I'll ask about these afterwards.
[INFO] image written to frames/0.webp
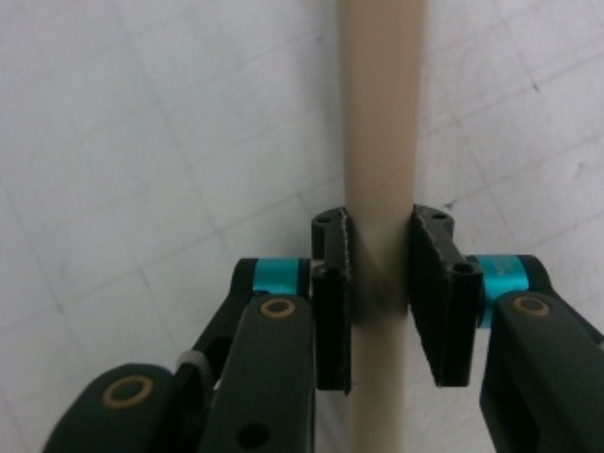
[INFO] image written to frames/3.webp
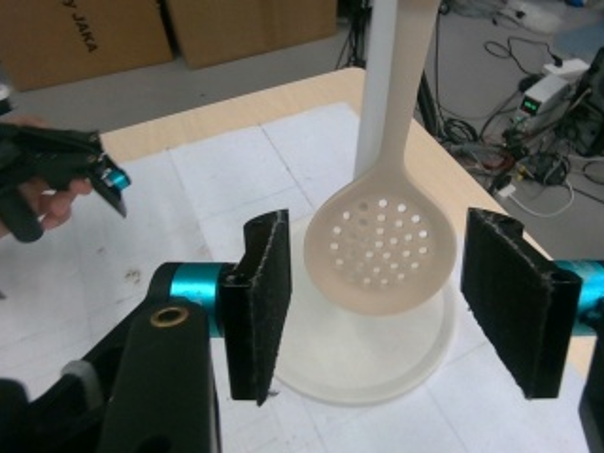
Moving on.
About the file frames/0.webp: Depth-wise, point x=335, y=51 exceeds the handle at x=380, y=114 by 3 centimetres.
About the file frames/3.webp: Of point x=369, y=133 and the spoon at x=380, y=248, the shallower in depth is point x=369, y=133.
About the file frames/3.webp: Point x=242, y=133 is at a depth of 57 centimetres.
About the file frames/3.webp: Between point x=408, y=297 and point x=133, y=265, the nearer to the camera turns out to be point x=408, y=297.
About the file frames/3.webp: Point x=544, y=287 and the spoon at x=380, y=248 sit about 22 centimetres from each other.
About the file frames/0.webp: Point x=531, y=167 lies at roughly 10 centimetres from the camera.
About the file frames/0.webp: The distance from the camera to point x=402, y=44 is 8 centimetres.
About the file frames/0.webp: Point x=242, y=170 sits 11 centimetres from the camera.
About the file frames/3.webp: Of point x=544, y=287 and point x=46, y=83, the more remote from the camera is point x=46, y=83.
